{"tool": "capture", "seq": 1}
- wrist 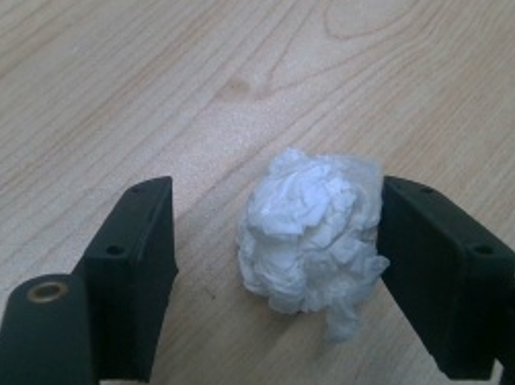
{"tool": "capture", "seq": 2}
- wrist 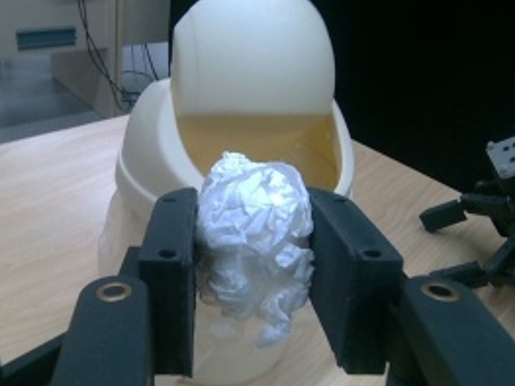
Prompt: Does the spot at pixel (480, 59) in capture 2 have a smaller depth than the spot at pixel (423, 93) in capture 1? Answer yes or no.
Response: No.

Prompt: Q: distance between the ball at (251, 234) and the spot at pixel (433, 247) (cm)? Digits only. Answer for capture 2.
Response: 41

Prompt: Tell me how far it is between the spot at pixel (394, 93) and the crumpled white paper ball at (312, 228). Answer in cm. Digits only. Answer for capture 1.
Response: 7

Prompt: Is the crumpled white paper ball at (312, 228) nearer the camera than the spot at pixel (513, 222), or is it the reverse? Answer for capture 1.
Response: crumpled white paper ball at (312, 228)

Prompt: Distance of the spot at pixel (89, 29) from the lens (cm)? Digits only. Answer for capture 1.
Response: 13

